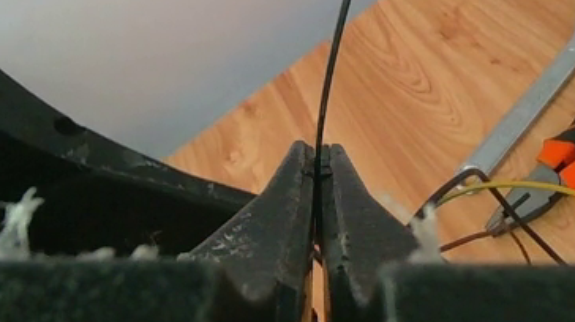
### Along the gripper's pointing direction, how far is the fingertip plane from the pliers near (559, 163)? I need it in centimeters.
16.9 centimeters

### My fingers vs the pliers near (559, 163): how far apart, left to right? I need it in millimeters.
Right 186 millimeters

